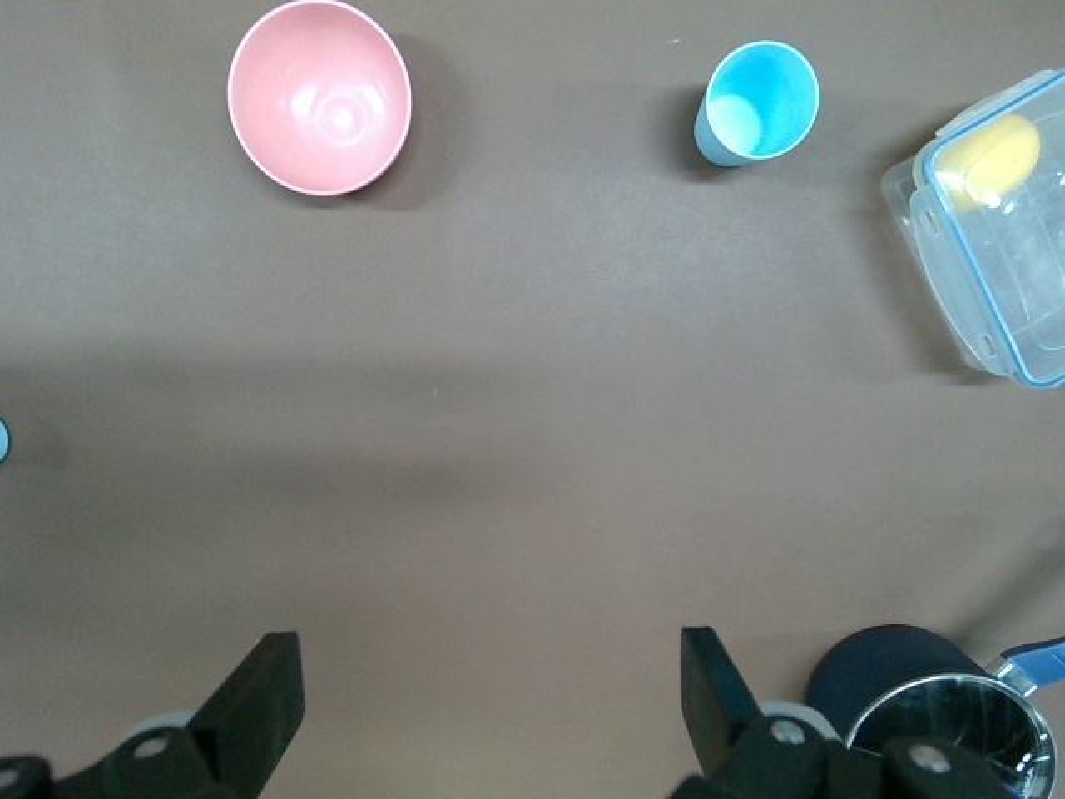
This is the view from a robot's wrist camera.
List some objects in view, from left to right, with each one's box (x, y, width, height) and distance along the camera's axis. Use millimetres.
- pink bowl: [228, 0, 185, 195]; 495 mm
- light blue object: [694, 40, 125, 126]; 485 mm
- blue cup: [805, 624, 260, 175]; 508 mm
- clear plastic container: [884, 70, 181, 318]; 451 mm
- yellow lemon: [935, 113, 105, 100]; 446 mm

